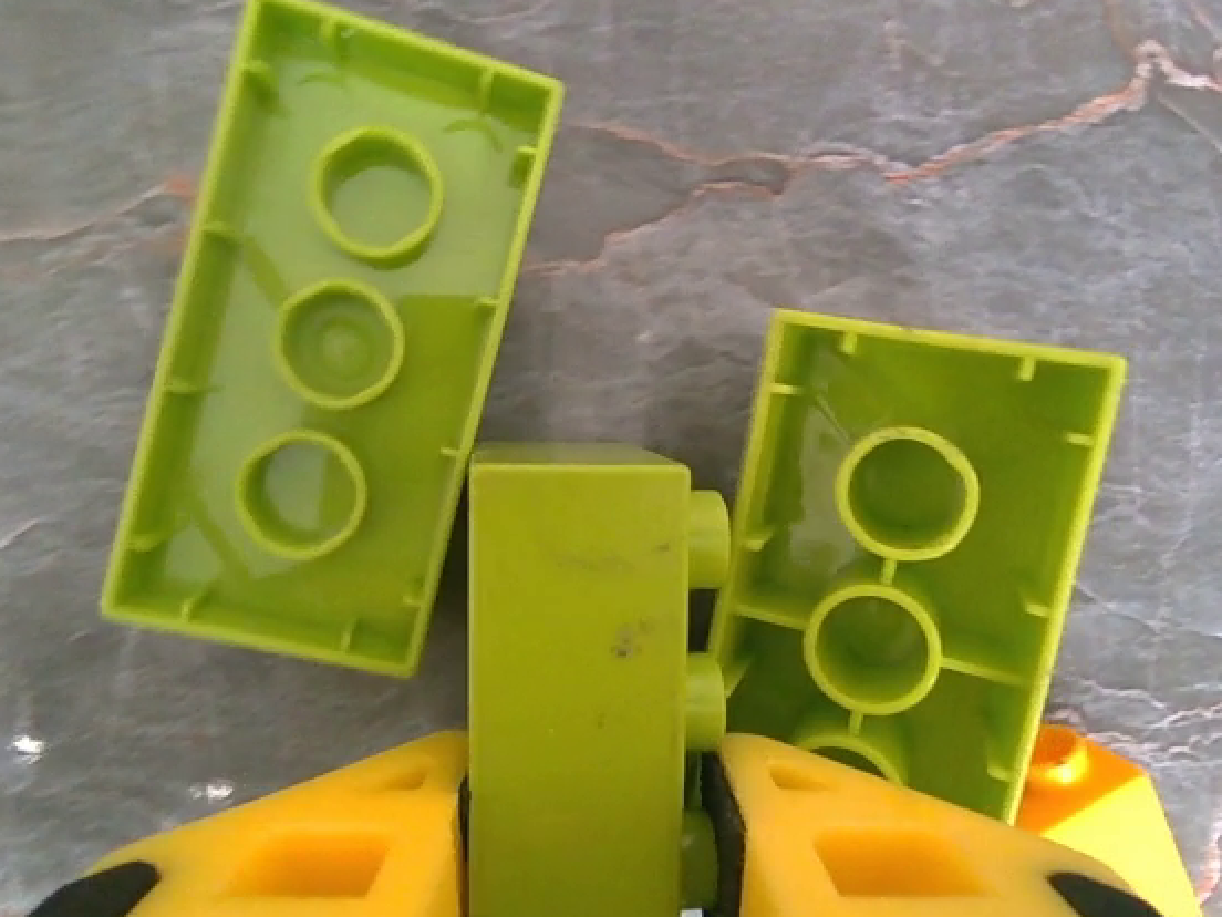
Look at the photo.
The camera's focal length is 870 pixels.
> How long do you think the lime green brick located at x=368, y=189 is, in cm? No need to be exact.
About 6 cm
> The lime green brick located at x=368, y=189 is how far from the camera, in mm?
About 87 mm
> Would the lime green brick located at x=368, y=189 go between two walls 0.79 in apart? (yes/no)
No
